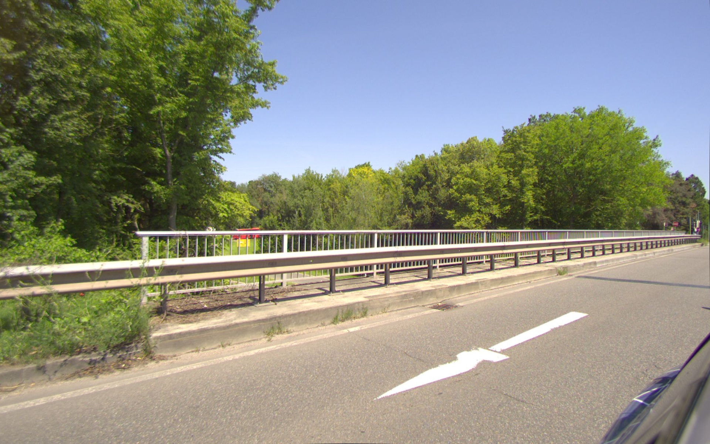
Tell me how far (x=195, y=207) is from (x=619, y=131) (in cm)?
3925

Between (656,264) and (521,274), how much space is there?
8121 millimetres

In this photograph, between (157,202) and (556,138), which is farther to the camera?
(556,138)

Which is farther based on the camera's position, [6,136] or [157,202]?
[157,202]

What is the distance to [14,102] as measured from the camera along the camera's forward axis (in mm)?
7633

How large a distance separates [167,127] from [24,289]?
10.9m

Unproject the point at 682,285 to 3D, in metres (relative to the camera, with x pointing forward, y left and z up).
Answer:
(8.90, -8.06, -1.58)

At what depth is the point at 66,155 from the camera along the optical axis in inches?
436

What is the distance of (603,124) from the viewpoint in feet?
125

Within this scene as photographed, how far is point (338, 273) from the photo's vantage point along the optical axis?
24.3 ft

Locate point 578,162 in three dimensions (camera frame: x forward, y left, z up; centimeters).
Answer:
(3856, -2394, 553)

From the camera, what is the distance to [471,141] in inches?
1646

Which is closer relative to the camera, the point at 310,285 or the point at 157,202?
the point at 157,202

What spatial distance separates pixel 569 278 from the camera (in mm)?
9877

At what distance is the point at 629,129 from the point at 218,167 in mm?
41064

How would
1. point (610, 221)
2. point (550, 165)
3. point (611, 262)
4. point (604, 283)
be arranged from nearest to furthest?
point (604, 283)
point (611, 262)
point (610, 221)
point (550, 165)

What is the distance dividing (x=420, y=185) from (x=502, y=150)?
10.1m

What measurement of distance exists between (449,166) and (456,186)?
500 centimetres

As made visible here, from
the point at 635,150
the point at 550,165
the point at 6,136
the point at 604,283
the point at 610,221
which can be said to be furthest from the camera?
the point at 550,165

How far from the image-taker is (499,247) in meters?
9.29

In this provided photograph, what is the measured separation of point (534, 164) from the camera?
4231 cm

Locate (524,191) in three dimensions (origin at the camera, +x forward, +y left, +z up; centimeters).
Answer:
(3800, -1802, 259)

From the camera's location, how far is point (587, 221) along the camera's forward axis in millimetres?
39829
